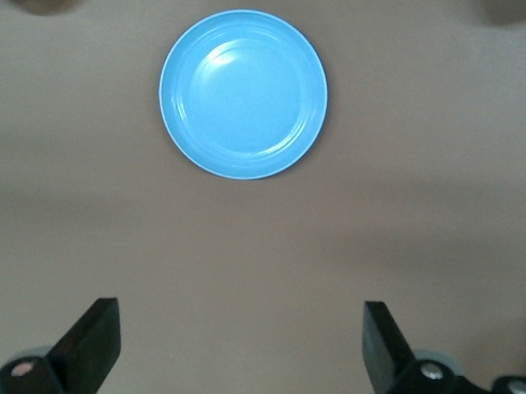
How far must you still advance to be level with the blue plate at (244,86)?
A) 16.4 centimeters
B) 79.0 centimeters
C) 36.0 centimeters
C) 36.0 centimeters
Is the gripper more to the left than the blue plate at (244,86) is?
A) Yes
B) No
B) No
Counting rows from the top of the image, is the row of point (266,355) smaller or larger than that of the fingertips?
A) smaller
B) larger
B) larger
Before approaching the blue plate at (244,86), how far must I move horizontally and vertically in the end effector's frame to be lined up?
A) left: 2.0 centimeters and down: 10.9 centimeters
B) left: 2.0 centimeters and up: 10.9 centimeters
B) left: 2.0 centimeters and up: 10.9 centimeters
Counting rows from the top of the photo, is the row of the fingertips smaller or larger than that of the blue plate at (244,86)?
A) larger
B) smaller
A) larger
